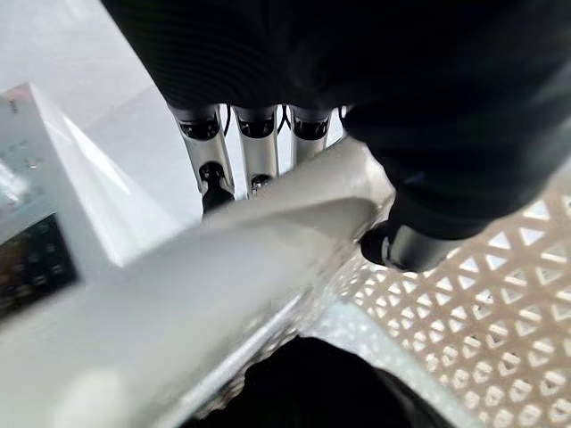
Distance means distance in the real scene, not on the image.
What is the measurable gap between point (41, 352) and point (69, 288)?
158mm

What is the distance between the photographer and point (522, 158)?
0.055 meters

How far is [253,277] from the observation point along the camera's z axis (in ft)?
0.263

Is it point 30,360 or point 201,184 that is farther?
point 201,184

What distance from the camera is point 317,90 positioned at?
6.2 cm

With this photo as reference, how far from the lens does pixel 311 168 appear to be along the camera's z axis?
0.099 metres

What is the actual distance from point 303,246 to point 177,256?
0.038 m

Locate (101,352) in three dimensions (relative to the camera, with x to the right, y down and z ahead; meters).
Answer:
(-0.045, 0.029, 0.066)

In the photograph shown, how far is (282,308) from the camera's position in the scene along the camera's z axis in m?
0.086

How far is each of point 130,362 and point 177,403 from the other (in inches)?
0.65

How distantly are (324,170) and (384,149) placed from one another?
36 millimetres

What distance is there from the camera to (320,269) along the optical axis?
0.094 m

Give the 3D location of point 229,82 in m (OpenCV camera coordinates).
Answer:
(-0.017, -0.041, 0.075)

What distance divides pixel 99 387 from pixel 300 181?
0.256ft

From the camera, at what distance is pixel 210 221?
80 mm

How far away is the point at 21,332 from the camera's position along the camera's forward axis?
63mm

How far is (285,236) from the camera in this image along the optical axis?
8.7 centimetres

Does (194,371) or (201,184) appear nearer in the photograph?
(194,371)

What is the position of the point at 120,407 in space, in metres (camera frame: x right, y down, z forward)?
(-0.040, 0.041, 0.065)

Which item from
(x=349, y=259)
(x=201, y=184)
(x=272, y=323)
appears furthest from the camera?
(x=201, y=184)

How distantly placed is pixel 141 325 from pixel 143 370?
0.011 meters

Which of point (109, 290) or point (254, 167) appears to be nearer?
point (109, 290)

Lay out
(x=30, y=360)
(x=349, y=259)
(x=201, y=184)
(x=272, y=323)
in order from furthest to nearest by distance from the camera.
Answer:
(x=201, y=184) → (x=349, y=259) → (x=272, y=323) → (x=30, y=360)
